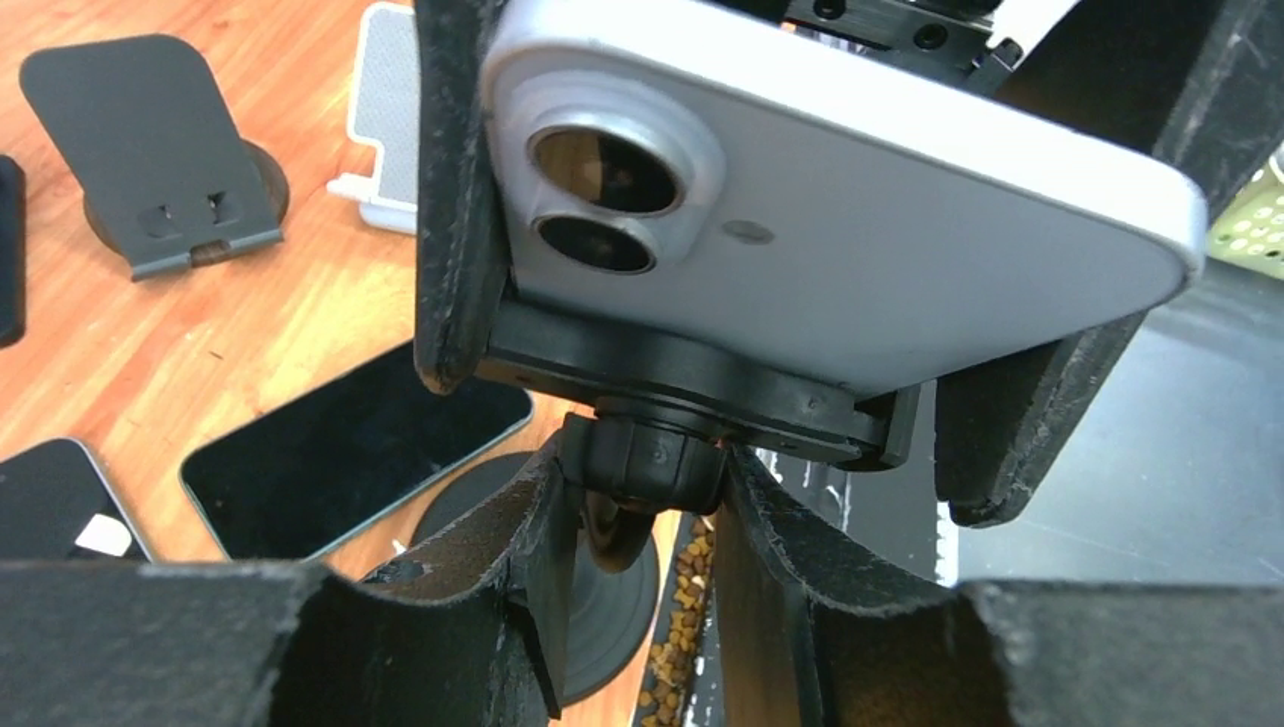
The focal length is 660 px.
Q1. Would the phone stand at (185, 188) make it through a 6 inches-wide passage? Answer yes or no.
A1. Yes

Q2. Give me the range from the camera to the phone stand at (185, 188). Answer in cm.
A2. 31.0

